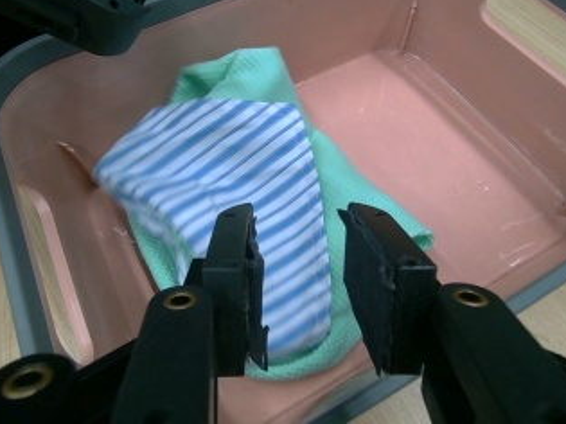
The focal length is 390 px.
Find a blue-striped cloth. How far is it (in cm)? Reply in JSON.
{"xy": [216, 153], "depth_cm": 20.1}
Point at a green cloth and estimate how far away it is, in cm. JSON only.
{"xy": [247, 76], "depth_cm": 20.4}
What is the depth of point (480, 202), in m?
0.224
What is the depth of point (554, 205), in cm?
21.9
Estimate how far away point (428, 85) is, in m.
0.266
